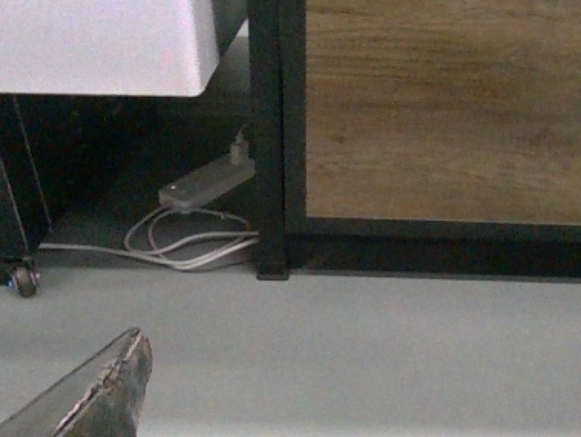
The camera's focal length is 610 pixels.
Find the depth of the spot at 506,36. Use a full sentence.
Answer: Along the camera's viewing axis, the spot at 506,36 is 0.765 m out.
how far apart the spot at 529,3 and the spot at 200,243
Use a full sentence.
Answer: Going straight from the spot at 529,3 to the spot at 200,243 covers 0.643 m.
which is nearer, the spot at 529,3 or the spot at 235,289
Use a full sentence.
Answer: Of the spot at 529,3 and the spot at 235,289, the one in front from the camera's view is the spot at 529,3.
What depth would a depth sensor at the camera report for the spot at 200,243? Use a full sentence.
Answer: From where the picture was taken, the spot at 200,243 is about 1.076 m away.
